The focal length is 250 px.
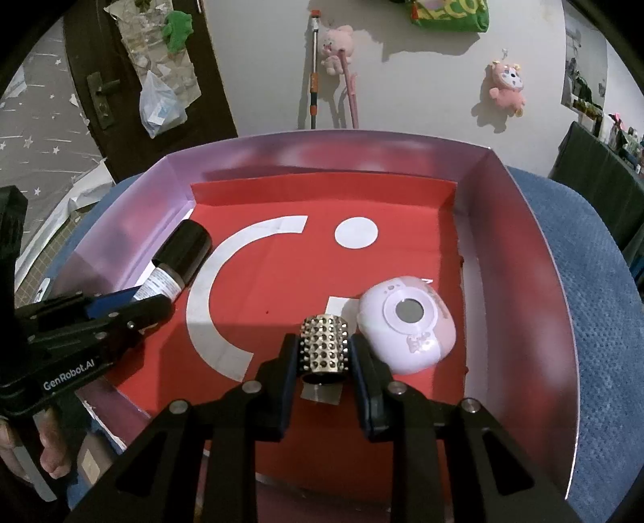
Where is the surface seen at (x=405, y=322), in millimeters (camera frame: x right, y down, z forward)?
(38, 20, 108)

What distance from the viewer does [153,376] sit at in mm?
131

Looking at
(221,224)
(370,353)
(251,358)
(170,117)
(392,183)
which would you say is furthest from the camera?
(170,117)

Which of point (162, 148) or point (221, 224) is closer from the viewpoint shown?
point (221, 224)

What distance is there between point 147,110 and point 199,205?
875 mm

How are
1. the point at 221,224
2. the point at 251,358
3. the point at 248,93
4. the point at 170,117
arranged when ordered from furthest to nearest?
1. the point at 248,93
2. the point at 170,117
3. the point at 221,224
4. the point at 251,358

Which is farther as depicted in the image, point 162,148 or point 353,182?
point 162,148

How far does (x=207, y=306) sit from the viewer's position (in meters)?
0.163

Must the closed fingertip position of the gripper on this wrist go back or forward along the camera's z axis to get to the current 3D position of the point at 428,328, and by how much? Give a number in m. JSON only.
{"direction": "back", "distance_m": 0.026}

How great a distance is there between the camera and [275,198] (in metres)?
0.215

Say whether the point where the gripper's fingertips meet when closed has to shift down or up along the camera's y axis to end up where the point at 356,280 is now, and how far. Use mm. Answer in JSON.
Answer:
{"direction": "up", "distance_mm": 36}

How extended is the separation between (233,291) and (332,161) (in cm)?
12.6

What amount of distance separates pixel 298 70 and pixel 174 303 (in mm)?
1254

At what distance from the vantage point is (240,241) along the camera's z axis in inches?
7.77

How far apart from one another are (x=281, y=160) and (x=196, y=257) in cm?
10.7

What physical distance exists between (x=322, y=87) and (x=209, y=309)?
3.972 feet

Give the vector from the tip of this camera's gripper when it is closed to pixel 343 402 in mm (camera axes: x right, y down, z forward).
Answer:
(9, 25, -16)

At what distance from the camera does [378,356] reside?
0.109 meters

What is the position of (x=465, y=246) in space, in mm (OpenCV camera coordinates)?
(104, -24, 157)

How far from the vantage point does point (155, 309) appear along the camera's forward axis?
0.456 feet

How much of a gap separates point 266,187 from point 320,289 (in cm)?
11.4

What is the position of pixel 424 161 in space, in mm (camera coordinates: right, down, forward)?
(76, -88, 159)

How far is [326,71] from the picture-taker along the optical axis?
0.833 metres

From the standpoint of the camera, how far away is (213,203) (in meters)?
0.234

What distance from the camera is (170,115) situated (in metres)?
0.682

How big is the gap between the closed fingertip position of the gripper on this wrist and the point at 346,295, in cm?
3.8

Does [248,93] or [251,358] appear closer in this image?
[251,358]
